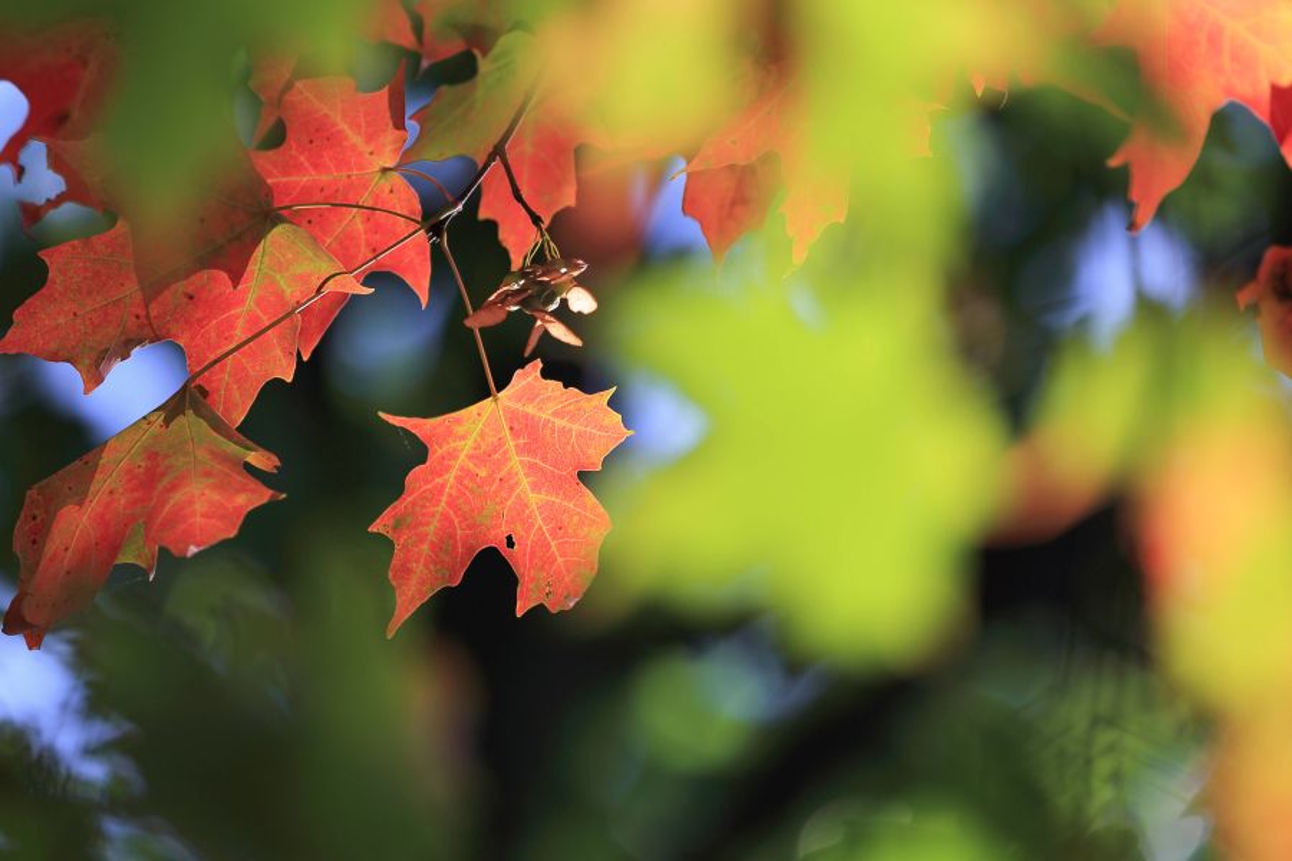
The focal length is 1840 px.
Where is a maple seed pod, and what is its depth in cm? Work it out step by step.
Position in the image: (539, 299)
Endpoints: (467, 317), (587, 289)
Size in the image = √((587 - 467)² + (317 - 289)²) = 123 px
Real size ≈ 3.3 cm
Distance = focal length · real size / size in the image = 1840 · 3.3 / 123 = 49.4 cm
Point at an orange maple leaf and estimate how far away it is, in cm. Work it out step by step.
Position in the image: (506, 492)
Endpoints: (388, 630), (612, 392)
Size in the image = √((612 - 388)² + (630 - 392)²) = 327 px
Real size ≈ 9.5 cm
Distance = focal length · real size / size in the image = 1840 · 9.5 / 327 = 53.5 cm
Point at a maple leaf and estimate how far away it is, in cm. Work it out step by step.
Position in the image: (346, 172)
Endpoints: (312, 350), (326, 78)
Size in the image = √((326 - 312)² + (350 - 78)²) = 272 px
Real size ≈ 7.9 cm
Distance = focal length · real size / size in the image = 1840 · 7.9 / 272 = 53.4 cm
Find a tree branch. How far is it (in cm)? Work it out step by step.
Position in the image: (422, 226)
Endpoints: (181, 386), (534, 91)
Size in the image = √((534 - 181)² + (386 - 91)²) = 460 px
Real size ≈ 12.5 cm
Distance = focal length · real size / size in the image = 1840 · 12.5 / 460 = 50.0 cm
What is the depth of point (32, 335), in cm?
49.4
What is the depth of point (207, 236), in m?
0.460
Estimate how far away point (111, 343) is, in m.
0.493
